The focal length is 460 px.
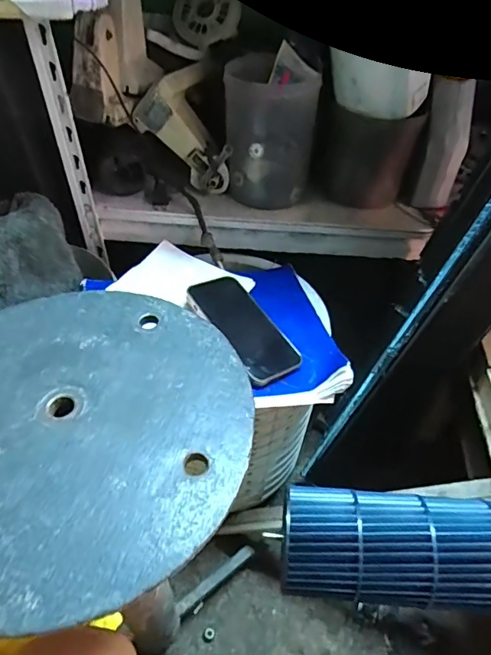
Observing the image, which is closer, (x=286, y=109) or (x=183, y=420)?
(x=183, y=420)

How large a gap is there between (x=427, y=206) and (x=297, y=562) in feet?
1.802

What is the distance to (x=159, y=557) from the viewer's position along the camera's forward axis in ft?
0.707

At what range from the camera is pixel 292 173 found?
0.668 m

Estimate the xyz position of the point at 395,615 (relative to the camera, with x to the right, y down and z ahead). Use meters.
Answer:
(0.228, 0.436, 0.699)

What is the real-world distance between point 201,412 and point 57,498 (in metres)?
0.088

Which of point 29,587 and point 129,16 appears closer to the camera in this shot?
point 29,587

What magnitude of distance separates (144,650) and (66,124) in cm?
68.7

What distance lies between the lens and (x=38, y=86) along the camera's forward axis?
559mm

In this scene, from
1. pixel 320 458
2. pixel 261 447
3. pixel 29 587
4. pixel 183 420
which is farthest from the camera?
pixel 320 458

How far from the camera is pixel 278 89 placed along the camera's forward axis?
59.6cm

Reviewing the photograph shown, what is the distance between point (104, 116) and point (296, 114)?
278 mm

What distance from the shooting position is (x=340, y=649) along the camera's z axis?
0.664 m

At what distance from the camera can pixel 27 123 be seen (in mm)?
591

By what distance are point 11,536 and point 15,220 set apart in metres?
0.458

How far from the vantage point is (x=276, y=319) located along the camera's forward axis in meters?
0.595

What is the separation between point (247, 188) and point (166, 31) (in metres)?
0.344

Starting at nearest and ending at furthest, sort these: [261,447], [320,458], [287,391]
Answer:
1. [287,391]
2. [261,447]
3. [320,458]

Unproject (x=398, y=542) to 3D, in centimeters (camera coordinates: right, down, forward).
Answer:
(12.2, 17.1, 36.7)

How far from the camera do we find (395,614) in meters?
0.701

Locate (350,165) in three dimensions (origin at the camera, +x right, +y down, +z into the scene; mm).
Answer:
(158, -244, 695)

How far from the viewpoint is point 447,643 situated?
0.677 m

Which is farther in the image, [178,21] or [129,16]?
[178,21]
